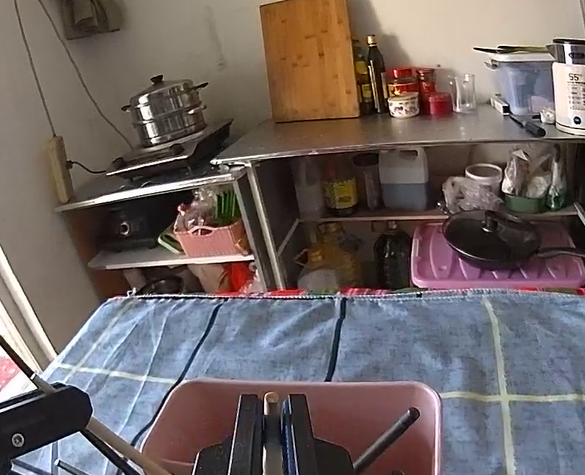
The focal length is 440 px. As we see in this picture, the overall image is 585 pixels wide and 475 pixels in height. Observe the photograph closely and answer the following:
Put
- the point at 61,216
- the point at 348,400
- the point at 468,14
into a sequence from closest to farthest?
1. the point at 348,400
2. the point at 468,14
3. the point at 61,216

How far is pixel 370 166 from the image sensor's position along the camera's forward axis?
1475mm

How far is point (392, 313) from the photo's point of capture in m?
0.478

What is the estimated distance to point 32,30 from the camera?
127.0cm

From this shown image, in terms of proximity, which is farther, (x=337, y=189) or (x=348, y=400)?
(x=337, y=189)

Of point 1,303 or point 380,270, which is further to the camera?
point 380,270

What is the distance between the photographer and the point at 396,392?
0.211m

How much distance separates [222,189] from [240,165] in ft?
0.518

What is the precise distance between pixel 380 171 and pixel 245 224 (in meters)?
0.496

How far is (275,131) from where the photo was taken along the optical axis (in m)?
1.430

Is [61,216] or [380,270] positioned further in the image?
[380,270]

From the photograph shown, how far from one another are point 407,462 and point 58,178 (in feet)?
4.971

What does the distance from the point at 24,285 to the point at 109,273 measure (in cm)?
41.2

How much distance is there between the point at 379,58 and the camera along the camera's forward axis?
4.491ft

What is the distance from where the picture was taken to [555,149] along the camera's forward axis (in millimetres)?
1227

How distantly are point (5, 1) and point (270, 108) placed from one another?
107.1 cm

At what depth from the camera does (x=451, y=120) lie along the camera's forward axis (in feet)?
4.009

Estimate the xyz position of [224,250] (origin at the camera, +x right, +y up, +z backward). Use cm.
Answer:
(-20.9, -4.0, -135.0)

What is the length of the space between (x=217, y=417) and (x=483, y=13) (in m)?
1.474

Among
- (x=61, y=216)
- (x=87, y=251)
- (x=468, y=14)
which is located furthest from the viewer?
(x=87, y=251)

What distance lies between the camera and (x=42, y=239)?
136.2 cm

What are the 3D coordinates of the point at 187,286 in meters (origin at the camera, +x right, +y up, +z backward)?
(-0.407, -0.187, -1.681)

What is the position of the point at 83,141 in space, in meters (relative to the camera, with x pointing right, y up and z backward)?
(-0.786, 0.387, -1.532)
